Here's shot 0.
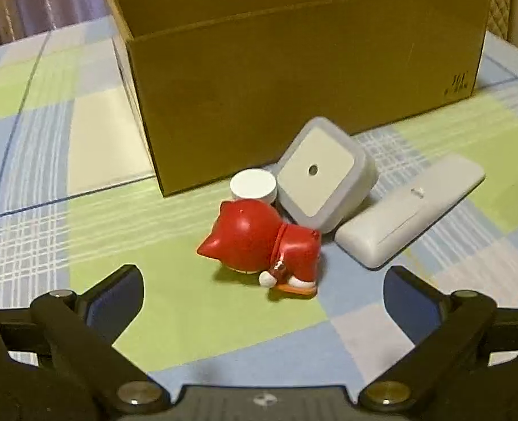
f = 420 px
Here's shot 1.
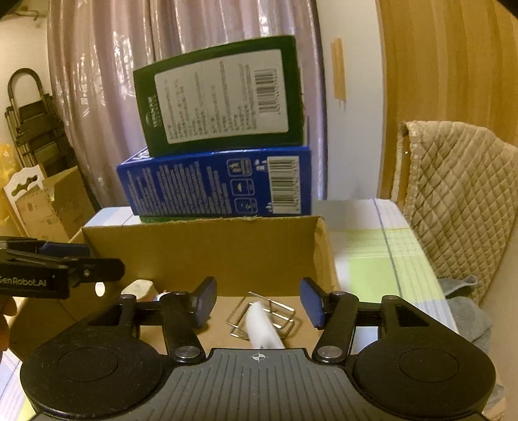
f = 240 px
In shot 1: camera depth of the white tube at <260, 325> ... 9.4 inches
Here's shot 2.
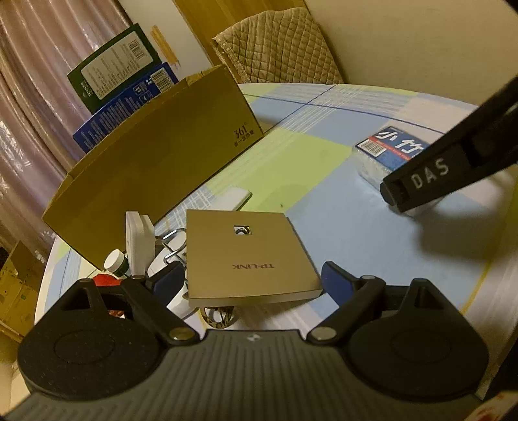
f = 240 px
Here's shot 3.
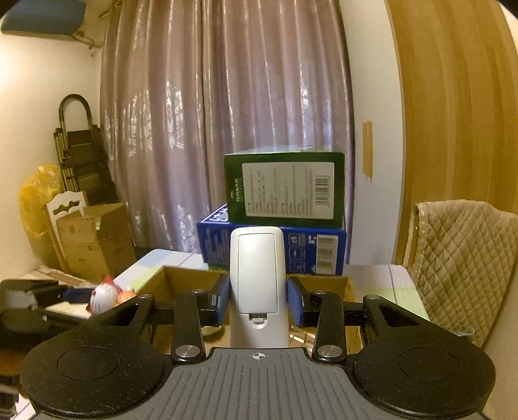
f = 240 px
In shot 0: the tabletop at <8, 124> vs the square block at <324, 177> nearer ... the square block
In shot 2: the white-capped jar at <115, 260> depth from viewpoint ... 10.0 inches
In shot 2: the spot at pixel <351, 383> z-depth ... 1.6 inches
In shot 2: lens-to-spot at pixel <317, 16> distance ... 28.9 inches
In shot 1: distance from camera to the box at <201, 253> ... 11.2 inches
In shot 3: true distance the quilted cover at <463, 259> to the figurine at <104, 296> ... 29.4 inches
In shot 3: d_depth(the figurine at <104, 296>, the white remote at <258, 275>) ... 2.7 inches
